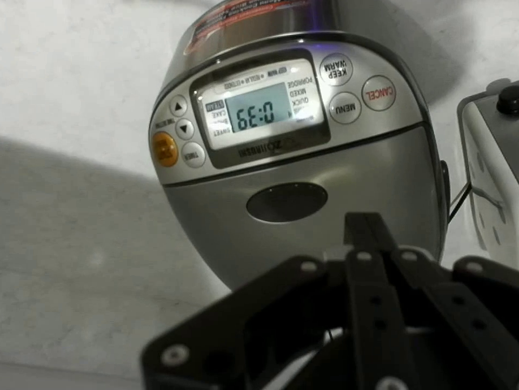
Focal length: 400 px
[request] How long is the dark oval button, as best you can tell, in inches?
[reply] 2.3 inches
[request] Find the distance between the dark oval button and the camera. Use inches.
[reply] 11.0 inches
